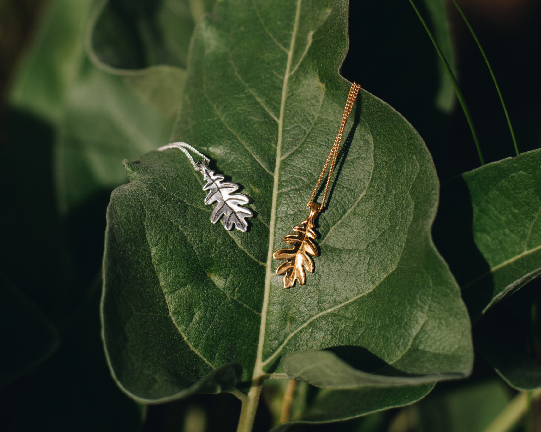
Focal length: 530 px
Where along the depth axis is the silver chain necklace seen at column 218, row 191, counting from the camera?
[A] 84 mm
[B] 151 mm
[C] 272 mm
Answer:
[B]
Say whether the gold leaf pendant seen at column 306, row 227 is located less than 61 mm from the camera that shot this.
[A] No
[B] Yes
Answer:
[A]
How far into the scene is the surface at column 377, row 364, counting from the camera?
[A] 33 mm
[B] 68 mm
[C] 139 mm
[D] 16 mm
Answer:
[C]
